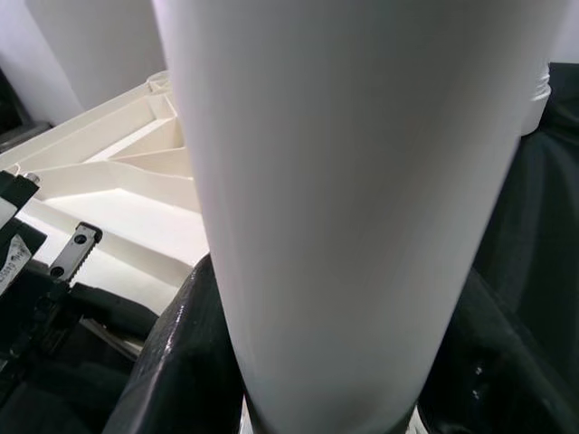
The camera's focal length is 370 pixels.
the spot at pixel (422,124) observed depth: 4.3 cm.
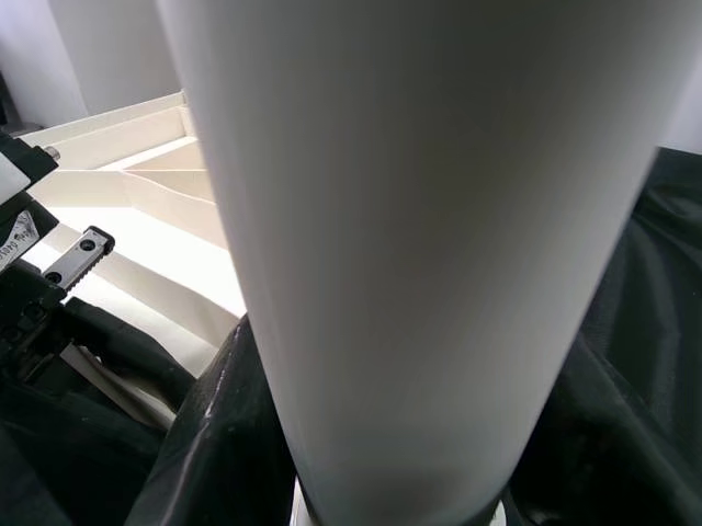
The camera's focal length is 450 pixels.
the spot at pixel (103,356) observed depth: 19.3 cm.
